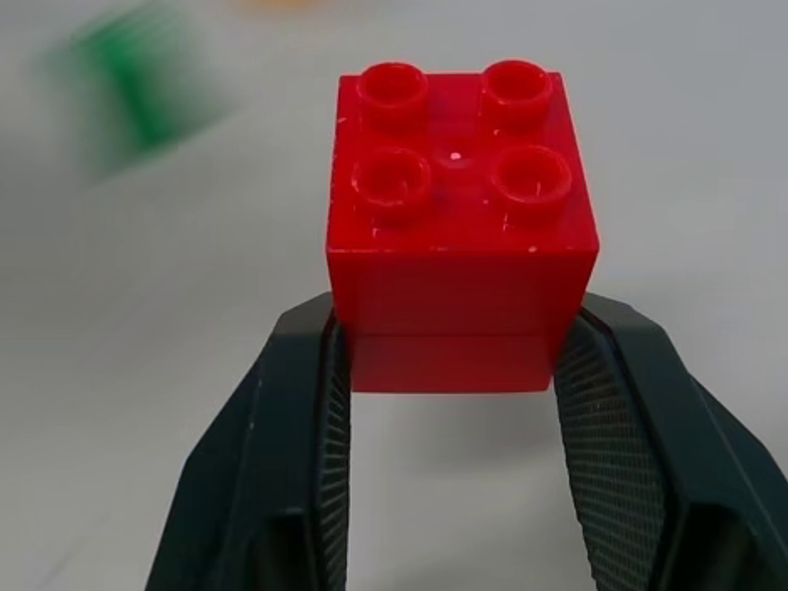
1. The small red studded plastic cube seen at (458, 218): how wide?
3.0 cm
2. Where along the depth axis is the small red studded plastic cube seen at (458, 218), counting from the camera?
7.7 cm
3. Work out how long the small red studded plastic cube seen at (458, 218) is.
4.6 cm
